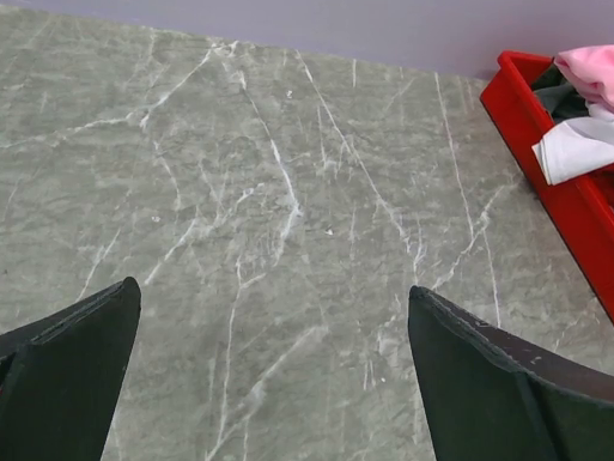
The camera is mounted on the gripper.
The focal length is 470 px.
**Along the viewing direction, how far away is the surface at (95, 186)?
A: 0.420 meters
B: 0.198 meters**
A

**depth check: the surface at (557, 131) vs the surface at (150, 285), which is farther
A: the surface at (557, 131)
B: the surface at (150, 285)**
A

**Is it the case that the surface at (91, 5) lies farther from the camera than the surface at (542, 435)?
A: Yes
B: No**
A

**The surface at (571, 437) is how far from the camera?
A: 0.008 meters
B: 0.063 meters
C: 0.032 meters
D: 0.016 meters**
B

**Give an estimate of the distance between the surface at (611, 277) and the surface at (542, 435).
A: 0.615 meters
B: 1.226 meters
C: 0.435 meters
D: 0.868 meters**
A

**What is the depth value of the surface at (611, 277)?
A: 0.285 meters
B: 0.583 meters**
B

